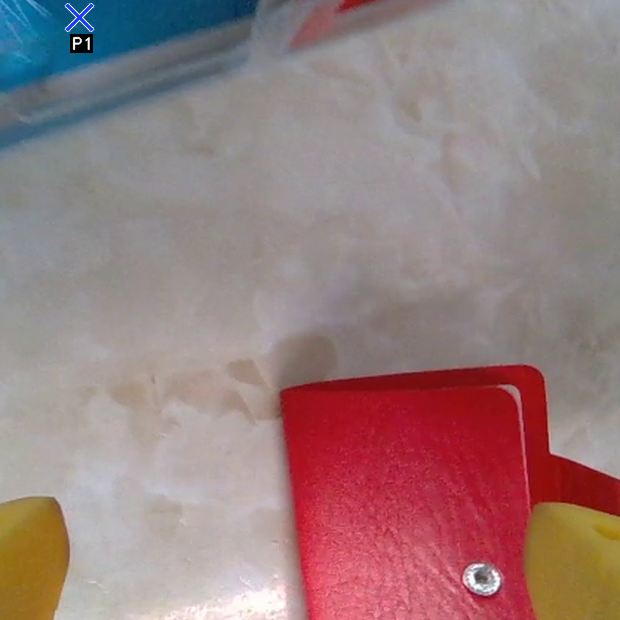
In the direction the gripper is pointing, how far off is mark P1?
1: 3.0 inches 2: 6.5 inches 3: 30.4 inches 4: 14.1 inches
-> 1
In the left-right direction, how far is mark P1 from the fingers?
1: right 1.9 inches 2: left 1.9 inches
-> 2
